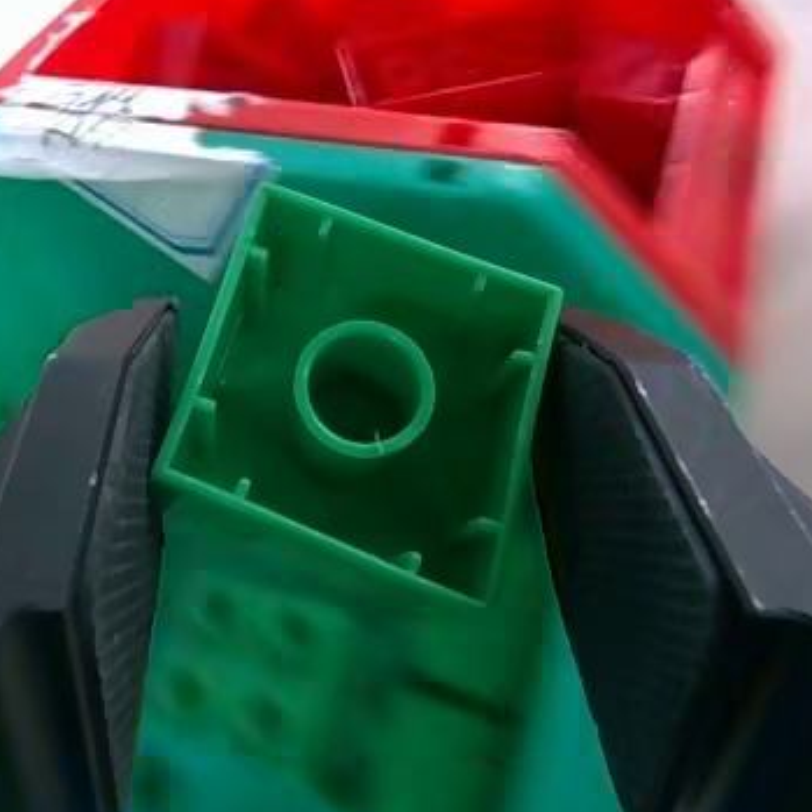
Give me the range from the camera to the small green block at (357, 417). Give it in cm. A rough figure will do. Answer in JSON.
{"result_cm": 10}
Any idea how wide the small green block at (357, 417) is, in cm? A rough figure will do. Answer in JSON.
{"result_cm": 3}
